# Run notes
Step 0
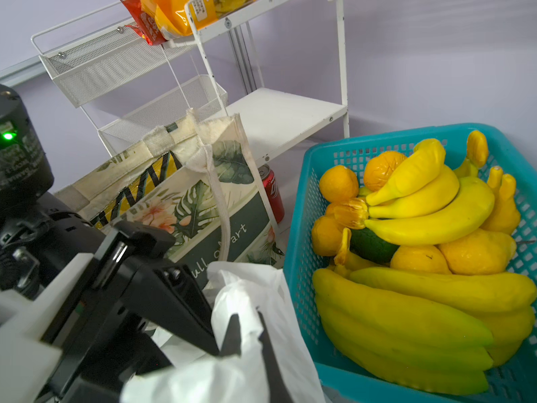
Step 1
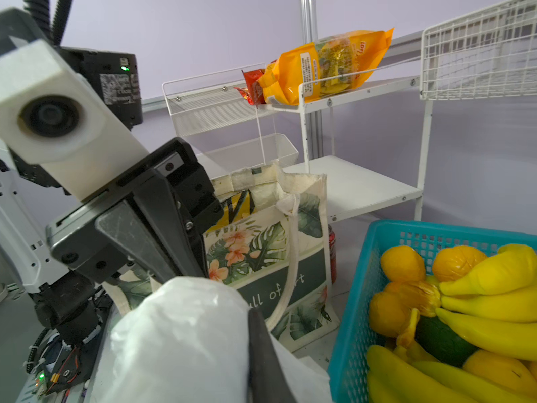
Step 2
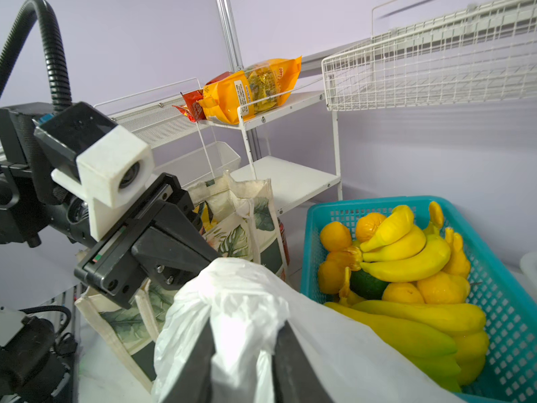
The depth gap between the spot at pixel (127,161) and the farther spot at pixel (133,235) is two inches.
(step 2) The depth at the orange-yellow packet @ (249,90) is fourteen inches.
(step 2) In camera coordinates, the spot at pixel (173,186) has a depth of eight inches.
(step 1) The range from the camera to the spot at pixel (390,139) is twenty-four inches.
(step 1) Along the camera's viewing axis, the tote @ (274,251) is thirteen inches out.
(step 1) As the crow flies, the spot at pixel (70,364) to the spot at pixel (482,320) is twenty-four inches.
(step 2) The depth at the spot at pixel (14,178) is seven inches.
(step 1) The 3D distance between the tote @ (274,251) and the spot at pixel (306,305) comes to four inches.
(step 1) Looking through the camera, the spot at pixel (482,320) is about ten inches away.
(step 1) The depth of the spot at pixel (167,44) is twenty-three inches.
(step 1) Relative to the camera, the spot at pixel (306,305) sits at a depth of fourteen inches.
